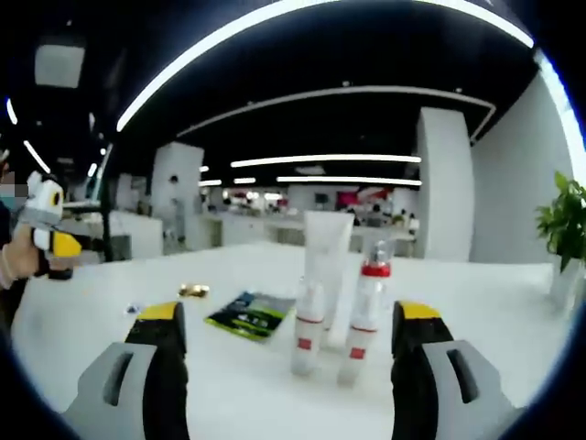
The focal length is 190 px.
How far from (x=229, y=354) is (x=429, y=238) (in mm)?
2378

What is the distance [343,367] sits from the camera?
0.503ft

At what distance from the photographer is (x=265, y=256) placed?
802mm

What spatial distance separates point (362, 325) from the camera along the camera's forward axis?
0.15m

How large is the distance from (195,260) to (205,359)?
49.7 cm

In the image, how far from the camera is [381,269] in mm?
199

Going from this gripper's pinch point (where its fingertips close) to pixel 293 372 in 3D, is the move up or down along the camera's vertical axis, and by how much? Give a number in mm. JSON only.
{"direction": "down", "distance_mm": 122}

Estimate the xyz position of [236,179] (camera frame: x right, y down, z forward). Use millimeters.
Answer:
(-1381, -1030, 4793)

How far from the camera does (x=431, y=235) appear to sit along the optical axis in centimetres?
184.3

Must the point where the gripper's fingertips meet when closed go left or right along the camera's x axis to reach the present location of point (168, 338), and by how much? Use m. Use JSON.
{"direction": "left", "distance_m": 0.065}

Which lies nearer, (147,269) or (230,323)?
(230,323)

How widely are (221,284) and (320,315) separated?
35.4cm

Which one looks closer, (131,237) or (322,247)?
(322,247)

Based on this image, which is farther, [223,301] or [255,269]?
[255,269]

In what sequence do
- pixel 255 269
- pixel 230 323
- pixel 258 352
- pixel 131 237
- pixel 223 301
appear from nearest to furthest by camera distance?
pixel 258 352 → pixel 230 323 → pixel 223 301 → pixel 255 269 → pixel 131 237

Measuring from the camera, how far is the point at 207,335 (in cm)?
23.8

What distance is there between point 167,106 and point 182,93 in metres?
0.57

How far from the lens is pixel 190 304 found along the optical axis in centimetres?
31.8

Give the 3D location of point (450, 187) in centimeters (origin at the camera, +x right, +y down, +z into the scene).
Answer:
(195.0, -38.8, 174.5)

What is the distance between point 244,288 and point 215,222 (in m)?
2.97

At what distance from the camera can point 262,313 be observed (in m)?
0.32

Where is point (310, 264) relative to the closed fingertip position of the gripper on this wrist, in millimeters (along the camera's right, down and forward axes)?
(14, 1, 109)

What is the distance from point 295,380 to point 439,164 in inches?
103.57

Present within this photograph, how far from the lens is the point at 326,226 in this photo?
23.6 cm

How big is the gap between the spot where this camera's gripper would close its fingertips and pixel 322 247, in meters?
0.11

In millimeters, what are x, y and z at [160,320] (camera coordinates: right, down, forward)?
(-66, 51, 72)

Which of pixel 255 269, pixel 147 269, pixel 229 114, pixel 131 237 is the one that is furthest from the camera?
pixel 229 114
